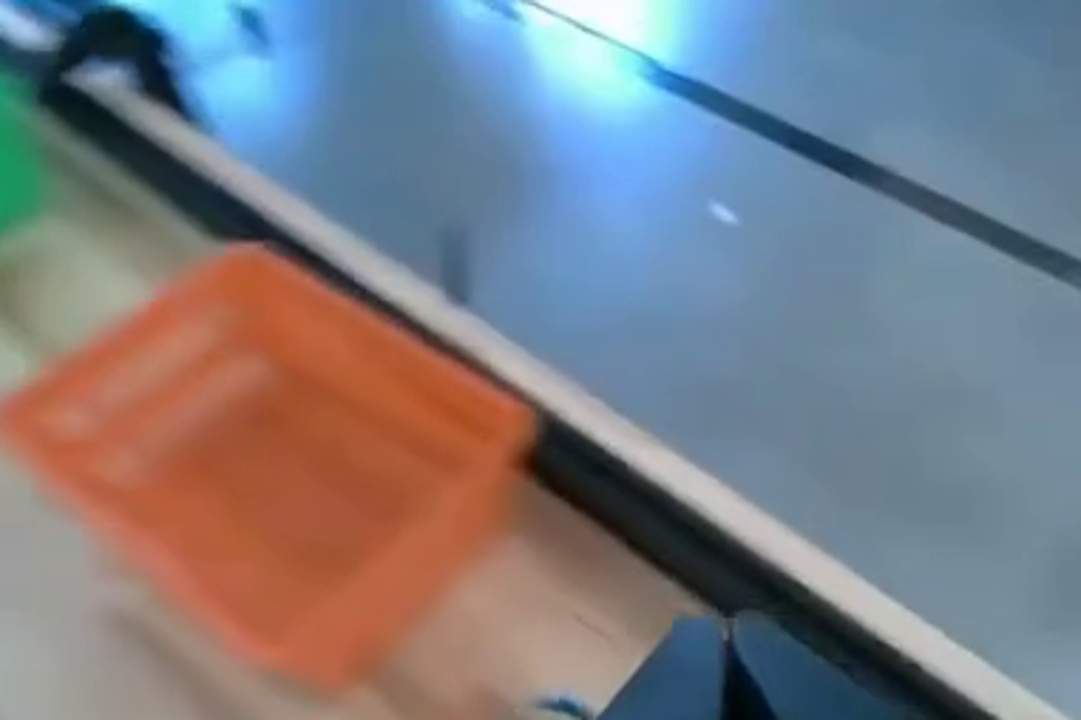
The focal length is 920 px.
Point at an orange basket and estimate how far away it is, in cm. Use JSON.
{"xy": [282, 452], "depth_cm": 36.1}
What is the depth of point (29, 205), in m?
0.443
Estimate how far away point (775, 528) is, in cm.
33.1
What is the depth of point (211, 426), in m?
0.365
